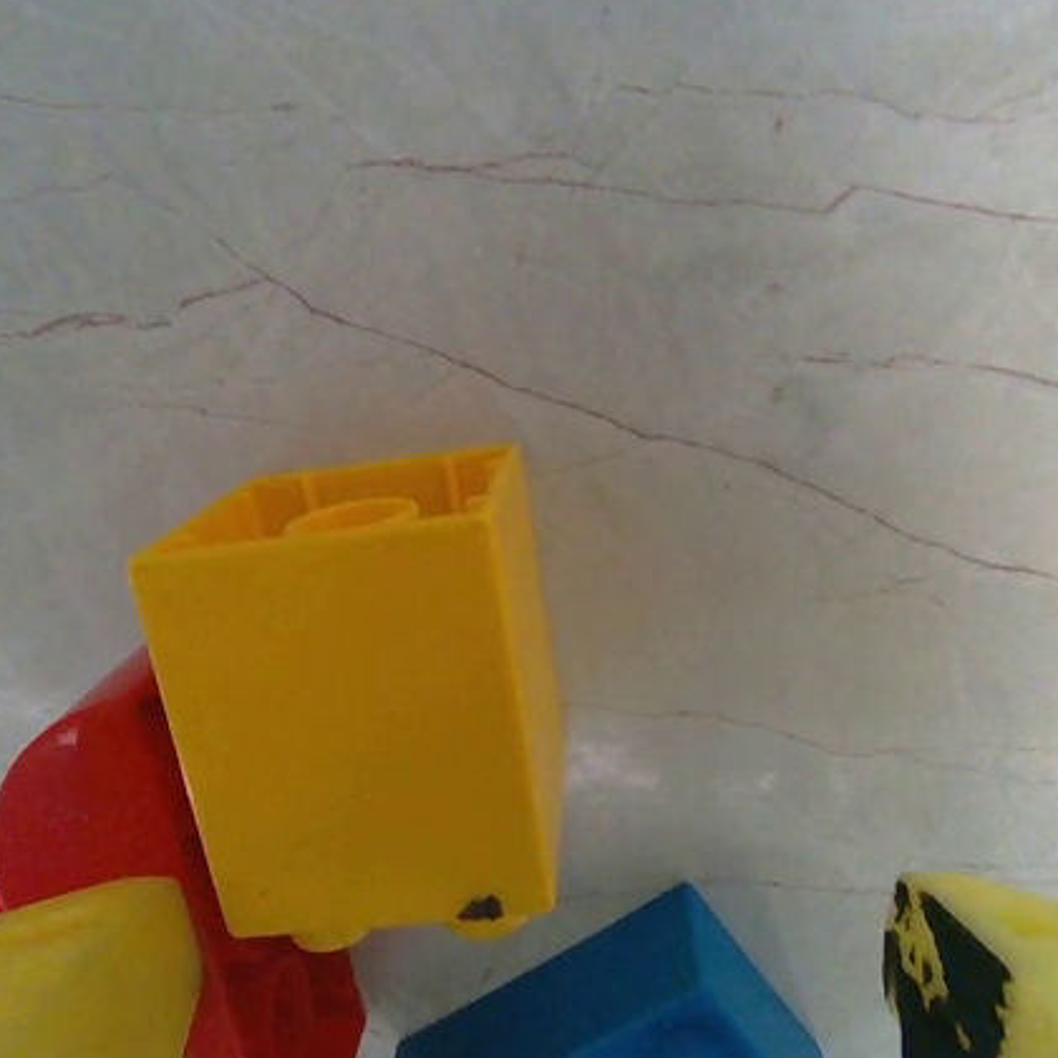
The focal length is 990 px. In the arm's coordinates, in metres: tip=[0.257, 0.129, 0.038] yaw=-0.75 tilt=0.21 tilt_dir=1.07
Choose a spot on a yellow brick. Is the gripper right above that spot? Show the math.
Yellow brick: pixel (356, 699)
Going straight down, the gripper lands at: (535, 925)
Offset right in the picture ≈ -0.015 m
Offset up in the picture ≈ 0.023 m
Picture right, in the arm's axes = (cos(yaw), sin(yaw)) = (cos(-0.75), sin(-0.75)) = (0.732, -0.682)
Picture up, in the arm's axes = (-sin(yaw), cos(yaw)) = (0.682, 0.732)
Move = offset right × picture right + offset up × picture up = -0.015 × (0.732, -0.682) + 0.023 × (0.682, 0.732) = (0.005, 0.027) m
Goal = tip + move = (0.257, 0.129) + (0.005, 0.027) = (0.262, 0.156) m
Distance to move = √(0.005² + 0.027²) = 0.027 m
Lined up (within 0.02 m)? 0.027 ≥ 0.02, so no
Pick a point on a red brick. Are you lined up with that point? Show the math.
Red brick: pixel (79, 830)
Going straight down, the gripper lands at: (535, 925)
Offset right in the picture ≈ -0.042 m
Offset up in the picture ≈ 0.010 m
Picture right, in the arm's axes = (cos(yaw), sin(yaw)) = (cos(-0.75), sin(-0.75)) = (0.732, -0.682)
Picture up, in the arm's axes = (-sin(yaw), cos(yaw)) = (0.682, 0.732)
Move = offset right × picture right + offset up × picture up = -0.042 × (0.732, -0.682) + 0.010 × (0.682, 0.732) = (-0.024, 0.036) m
Goal = tip + move = (0.257, 0.129) + (-0.024, 0.036) = (0.233, 0.165) m
Distance to move = √((-0.024)² + 0.036²) = 0.043 m
Lined up (within 0.02 m)? 0.043 ≥ 0.02, so no
